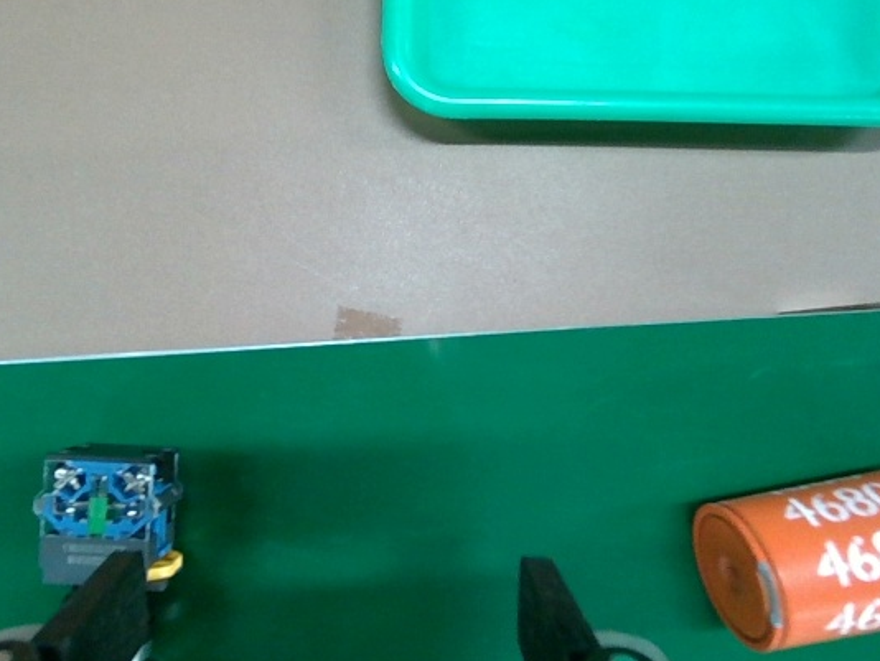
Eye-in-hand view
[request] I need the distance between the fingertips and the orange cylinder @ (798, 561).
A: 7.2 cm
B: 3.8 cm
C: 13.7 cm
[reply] C: 13.7 cm
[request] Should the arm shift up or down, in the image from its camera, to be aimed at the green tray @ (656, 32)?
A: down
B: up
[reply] B: up
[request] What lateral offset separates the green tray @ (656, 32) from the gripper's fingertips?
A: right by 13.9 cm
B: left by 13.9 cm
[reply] A: right by 13.9 cm
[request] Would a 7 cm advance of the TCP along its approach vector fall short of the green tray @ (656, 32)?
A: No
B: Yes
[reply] B: Yes
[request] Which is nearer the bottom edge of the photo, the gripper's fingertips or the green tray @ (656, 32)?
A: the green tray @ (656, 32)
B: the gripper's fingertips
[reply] B: the gripper's fingertips
